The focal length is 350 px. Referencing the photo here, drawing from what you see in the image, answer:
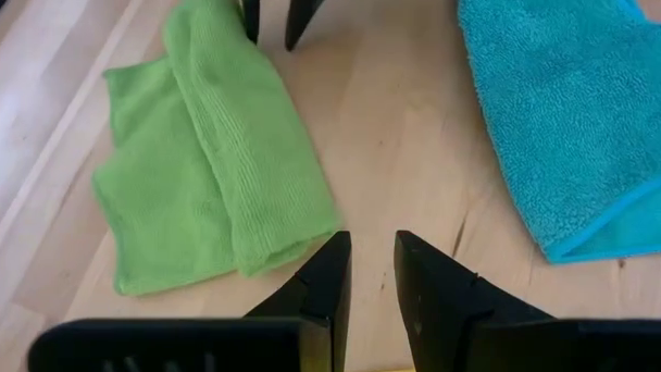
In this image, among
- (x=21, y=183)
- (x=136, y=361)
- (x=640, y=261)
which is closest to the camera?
(x=136, y=361)

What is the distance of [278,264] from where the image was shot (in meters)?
0.222

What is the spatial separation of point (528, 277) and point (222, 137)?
0.211 m

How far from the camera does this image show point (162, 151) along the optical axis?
0.268m

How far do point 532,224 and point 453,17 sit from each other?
0.172 meters

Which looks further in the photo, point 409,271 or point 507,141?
point 507,141

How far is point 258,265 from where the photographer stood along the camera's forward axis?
0.218 m

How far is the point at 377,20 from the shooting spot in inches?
11.15

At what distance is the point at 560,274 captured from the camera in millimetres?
196

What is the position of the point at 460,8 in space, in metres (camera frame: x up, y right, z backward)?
(0.121, 0.088, -0.237)

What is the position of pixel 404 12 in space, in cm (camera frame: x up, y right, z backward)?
(13.9, 6.0, -28.2)

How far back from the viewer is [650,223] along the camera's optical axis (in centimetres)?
18.8

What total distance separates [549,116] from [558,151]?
2.1cm

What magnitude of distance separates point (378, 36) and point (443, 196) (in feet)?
0.458

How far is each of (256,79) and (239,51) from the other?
0.026m

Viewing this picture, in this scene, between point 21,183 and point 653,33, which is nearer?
point 653,33

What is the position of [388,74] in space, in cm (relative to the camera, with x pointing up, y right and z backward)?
(8.3, 4.4, -26.3)

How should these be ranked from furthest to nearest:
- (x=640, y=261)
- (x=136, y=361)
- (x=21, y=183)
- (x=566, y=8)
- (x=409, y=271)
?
(x=21, y=183) → (x=566, y=8) → (x=640, y=261) → (x=409, y=271) → (x=136, y=361)

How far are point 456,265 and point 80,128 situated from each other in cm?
32.2

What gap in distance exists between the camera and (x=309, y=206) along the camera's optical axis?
0.755 feet

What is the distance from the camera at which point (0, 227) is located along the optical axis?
0.269 meters

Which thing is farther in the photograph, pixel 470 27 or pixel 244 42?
pixel 244 42

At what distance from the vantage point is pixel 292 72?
0.909ft
